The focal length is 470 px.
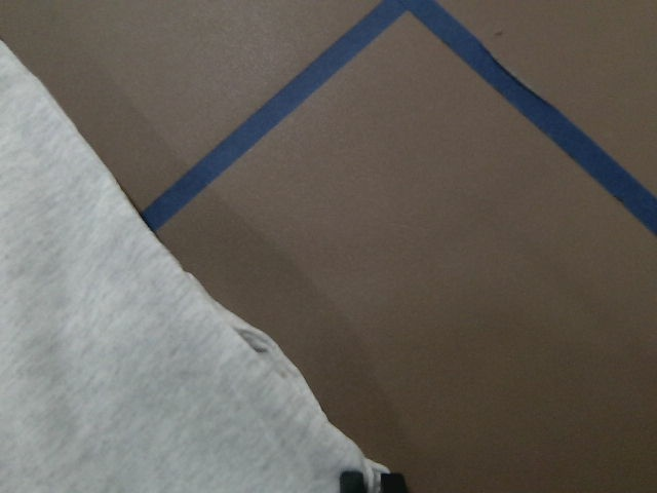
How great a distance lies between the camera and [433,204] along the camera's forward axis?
0.576ft

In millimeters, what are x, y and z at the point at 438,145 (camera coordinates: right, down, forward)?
(41, -38, 180)

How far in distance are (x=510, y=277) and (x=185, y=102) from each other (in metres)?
0.145

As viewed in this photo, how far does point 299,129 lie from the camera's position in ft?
0.616

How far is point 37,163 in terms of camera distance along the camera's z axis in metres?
0.181

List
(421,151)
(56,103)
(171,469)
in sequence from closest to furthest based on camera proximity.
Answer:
1. (171,469)
2. (421,151)
3. (56,103)

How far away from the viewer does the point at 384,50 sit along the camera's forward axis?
0.621ft

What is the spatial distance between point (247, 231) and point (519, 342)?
106mm

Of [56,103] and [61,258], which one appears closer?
[61,258]

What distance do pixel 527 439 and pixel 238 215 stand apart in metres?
0.129

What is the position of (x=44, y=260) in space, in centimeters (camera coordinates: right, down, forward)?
(-10.6, 0.6, 17.6)

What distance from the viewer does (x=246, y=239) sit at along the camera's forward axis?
0.597 feet

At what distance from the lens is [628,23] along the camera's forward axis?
0.179m

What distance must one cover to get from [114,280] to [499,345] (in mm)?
138

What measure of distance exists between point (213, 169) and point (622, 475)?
0.587 ft

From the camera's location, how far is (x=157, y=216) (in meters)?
0.188

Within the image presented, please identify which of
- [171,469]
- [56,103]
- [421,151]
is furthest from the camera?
[56,103]

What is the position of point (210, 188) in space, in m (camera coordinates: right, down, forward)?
(-0.047, -0.022, 0.188)

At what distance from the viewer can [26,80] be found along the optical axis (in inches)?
7.46

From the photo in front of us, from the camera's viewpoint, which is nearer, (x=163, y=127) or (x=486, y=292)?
(x=486, y=292)

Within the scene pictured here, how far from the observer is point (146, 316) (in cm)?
16.7

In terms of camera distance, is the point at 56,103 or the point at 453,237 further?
the point at 56,103
